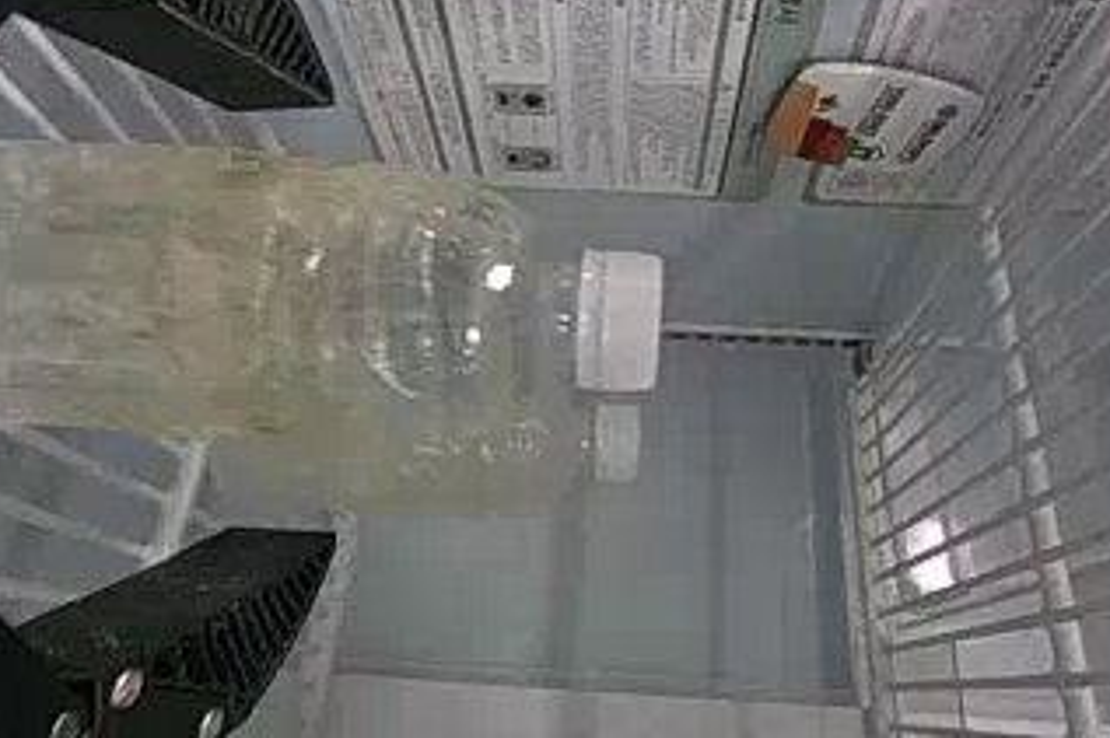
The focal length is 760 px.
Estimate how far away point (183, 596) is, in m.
0.14
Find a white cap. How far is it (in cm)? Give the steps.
Location: (618, 330)
Endpoints: (619, 253), (619, 389)
Size in the image = 389 - 253 = 136 px
Real size ≈ 2.9 cm
Distance from the camera = focal length × real size / size in the image = 760 × 2.9 / 136 = 16.2 cm
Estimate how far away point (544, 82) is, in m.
0.27
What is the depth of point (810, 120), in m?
0.27
